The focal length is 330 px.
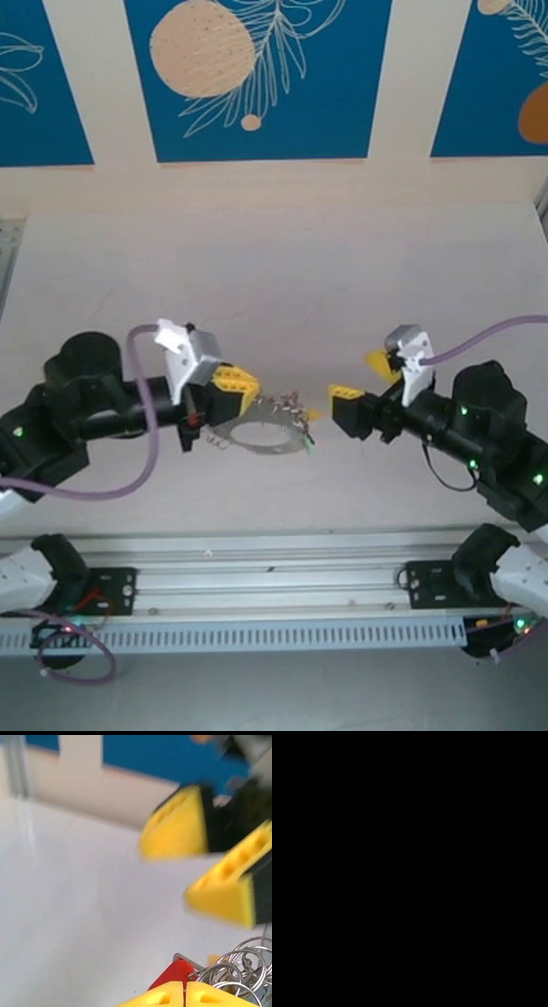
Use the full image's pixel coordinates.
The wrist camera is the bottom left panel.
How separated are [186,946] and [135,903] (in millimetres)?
132

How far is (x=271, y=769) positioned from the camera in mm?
201

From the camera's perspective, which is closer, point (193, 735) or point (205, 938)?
point (205, 938)

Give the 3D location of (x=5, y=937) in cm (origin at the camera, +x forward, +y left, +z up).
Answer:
(53.9, 20.1, -10.3)

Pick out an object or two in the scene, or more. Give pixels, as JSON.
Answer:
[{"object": "keys", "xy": [177, 972]}]

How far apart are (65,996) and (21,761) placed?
63.5 cm

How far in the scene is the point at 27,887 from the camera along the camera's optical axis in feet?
2.080

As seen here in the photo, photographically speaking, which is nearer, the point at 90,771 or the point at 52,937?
the point at 52,937

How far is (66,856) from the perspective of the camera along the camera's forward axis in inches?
28.12

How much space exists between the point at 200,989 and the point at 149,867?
61.7cm

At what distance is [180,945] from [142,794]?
0.398m

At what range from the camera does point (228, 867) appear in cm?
17.7

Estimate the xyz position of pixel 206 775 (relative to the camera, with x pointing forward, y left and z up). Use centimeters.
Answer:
(69.4, -15.1, 20.4)

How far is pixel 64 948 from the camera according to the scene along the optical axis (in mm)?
526

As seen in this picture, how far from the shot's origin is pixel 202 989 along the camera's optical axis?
82 millimetres

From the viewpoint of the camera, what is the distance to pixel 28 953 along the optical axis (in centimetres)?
51.6

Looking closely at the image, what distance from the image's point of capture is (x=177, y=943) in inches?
21.14
